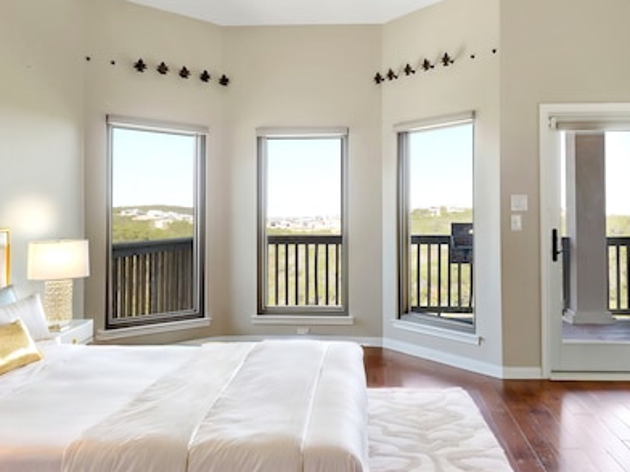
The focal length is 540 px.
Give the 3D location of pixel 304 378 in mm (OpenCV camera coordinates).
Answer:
(-39, 651, 2549)

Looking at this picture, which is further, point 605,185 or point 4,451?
point 605,185

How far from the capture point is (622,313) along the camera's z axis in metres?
4.09

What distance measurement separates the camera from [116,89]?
467 centimetres

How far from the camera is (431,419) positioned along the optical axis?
10.9ft

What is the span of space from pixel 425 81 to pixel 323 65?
1.02 metres

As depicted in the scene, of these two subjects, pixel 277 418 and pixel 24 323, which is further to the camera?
pixel 24 323

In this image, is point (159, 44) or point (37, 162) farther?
point (159, 44)

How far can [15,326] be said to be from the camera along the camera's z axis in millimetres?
2988

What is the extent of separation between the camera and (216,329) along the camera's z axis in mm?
5275

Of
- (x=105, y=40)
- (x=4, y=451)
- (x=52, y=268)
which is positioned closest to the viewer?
(x=4, y=451)

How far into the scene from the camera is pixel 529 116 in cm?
403

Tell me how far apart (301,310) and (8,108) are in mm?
2872

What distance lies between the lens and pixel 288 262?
5.35 meters

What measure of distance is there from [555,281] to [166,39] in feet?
12.8

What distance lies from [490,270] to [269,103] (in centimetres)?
258

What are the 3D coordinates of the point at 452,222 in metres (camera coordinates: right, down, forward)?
(1.22, -0.12, 4.67)

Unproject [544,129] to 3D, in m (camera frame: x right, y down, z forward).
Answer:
(1.78, -0.83, 4.00)

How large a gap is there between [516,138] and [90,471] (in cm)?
351

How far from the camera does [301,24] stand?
509 centimetres

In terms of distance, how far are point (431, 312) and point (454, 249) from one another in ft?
2.17

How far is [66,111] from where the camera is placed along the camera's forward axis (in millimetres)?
4367

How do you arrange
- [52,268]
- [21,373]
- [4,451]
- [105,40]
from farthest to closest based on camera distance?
[105,40] > [52,268] > [21,373] > [4,451]
